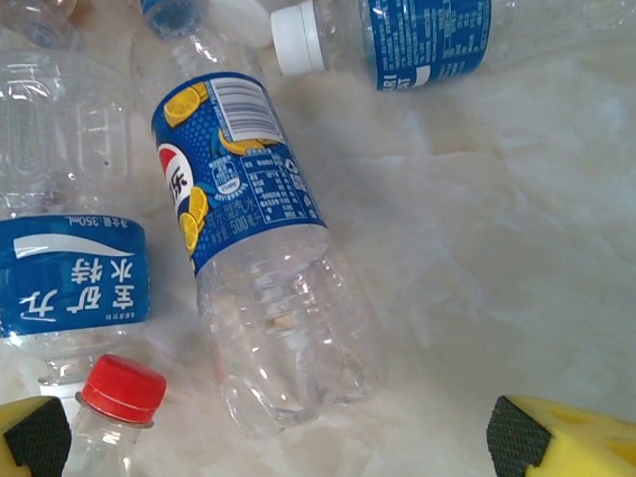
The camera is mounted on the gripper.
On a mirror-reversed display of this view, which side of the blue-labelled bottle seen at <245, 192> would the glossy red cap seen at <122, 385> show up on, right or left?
Right
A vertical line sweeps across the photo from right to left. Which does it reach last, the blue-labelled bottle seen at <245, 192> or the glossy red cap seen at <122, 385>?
The glossy red cap
